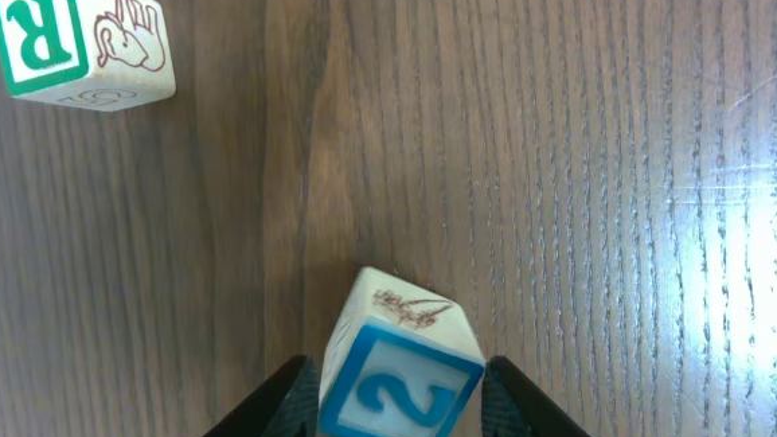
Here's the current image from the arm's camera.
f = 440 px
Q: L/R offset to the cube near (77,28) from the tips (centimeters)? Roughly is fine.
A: left: 8
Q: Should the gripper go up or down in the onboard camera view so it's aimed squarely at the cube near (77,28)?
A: up
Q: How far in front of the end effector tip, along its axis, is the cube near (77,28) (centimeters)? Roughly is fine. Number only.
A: 5
